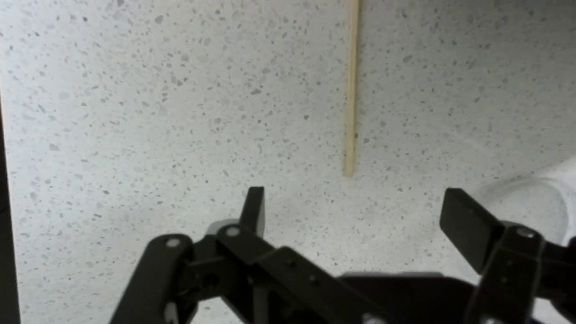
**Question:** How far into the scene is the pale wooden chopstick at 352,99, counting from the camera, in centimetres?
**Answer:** Its depth is about 20.9 centimetres.

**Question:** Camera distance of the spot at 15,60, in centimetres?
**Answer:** The camera is 18.0 centimetres from the spot at 15,60.

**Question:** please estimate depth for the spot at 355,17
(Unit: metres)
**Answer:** 0.191 metres.

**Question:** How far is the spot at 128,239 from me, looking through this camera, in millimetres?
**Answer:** 230 millimetres.

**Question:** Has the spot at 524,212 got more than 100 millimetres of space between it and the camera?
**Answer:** Yep

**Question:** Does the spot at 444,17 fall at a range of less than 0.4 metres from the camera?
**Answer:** Yep

